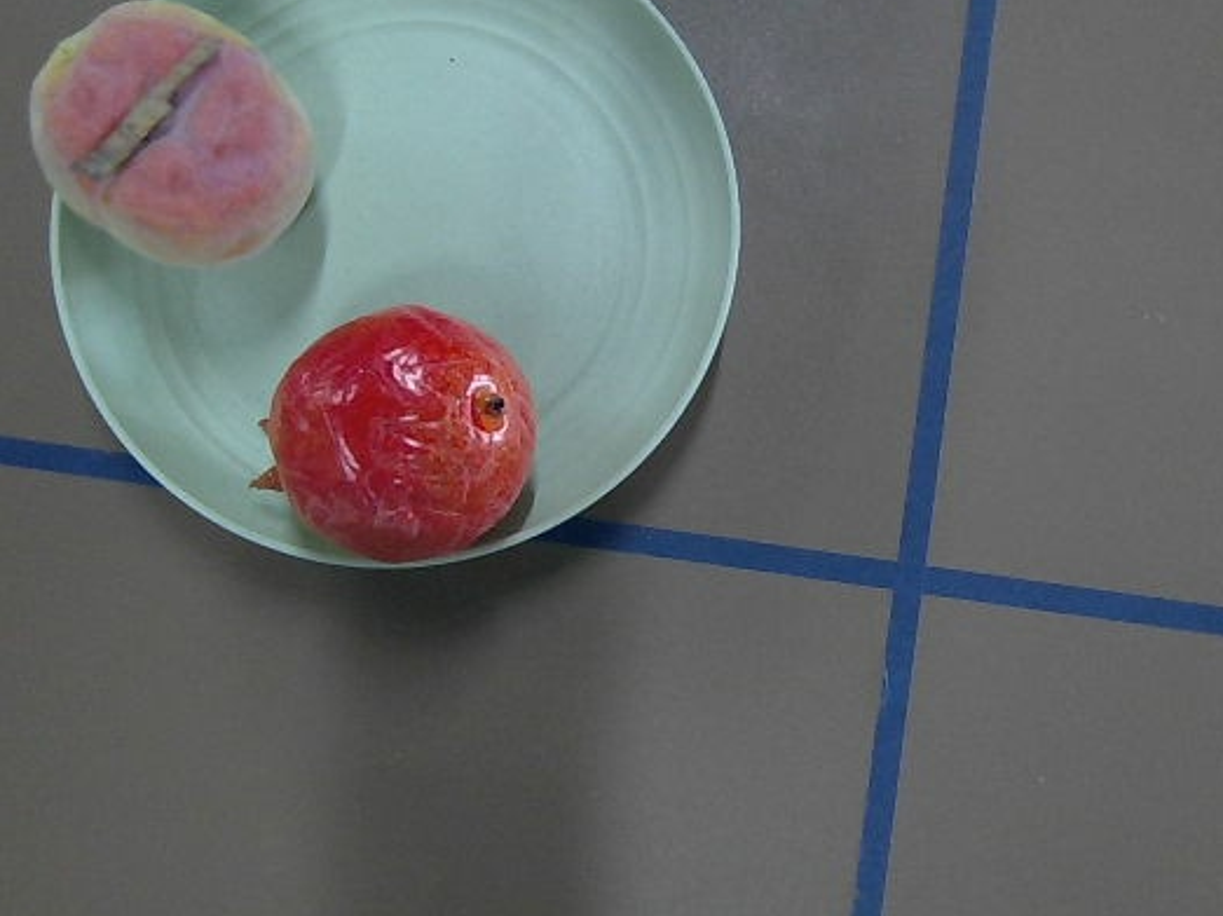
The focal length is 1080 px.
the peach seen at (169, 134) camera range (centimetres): 32.0
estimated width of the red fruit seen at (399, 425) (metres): 0.077
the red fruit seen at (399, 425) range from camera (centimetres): 31.1
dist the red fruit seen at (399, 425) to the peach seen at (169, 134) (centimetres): 11.2
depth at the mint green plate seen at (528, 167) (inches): 15.5
